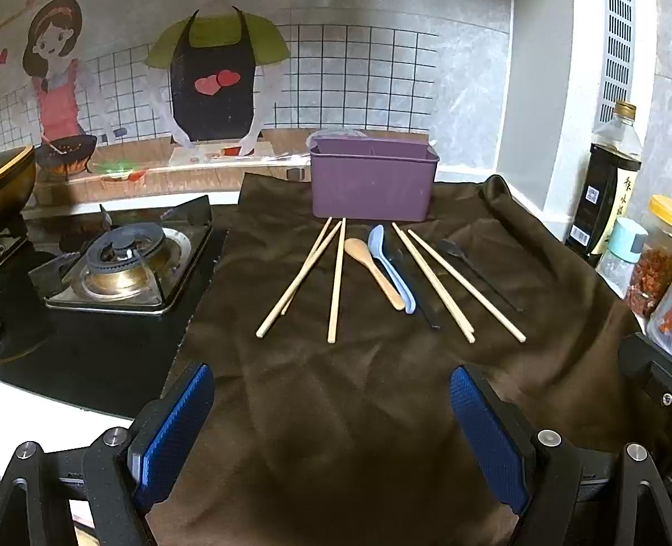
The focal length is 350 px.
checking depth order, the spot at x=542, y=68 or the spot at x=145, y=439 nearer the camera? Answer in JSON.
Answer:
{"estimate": "spot at x=145, y=439"}
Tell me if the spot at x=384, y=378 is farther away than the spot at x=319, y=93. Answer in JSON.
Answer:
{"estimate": false}
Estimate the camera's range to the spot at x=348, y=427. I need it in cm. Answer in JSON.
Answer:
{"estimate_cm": 24.0}
